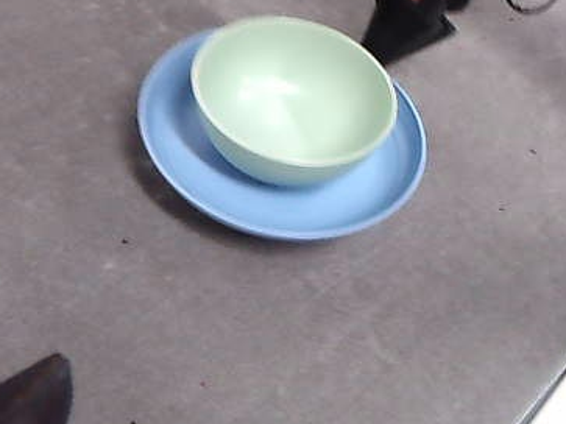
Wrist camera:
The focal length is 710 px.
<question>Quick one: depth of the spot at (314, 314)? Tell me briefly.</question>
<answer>Roughly 45.7 centimetres from the viewpoint.</answer>
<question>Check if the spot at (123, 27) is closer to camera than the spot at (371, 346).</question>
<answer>No.</answer>
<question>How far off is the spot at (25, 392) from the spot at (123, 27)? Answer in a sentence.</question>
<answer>I'd say 52.4 centimetres.</answer>
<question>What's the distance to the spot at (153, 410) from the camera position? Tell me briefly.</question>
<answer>Close to 40.5 centimetres.</answer>
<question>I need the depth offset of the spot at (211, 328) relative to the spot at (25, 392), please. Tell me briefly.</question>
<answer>By about 33.0 centimetres.</answer>
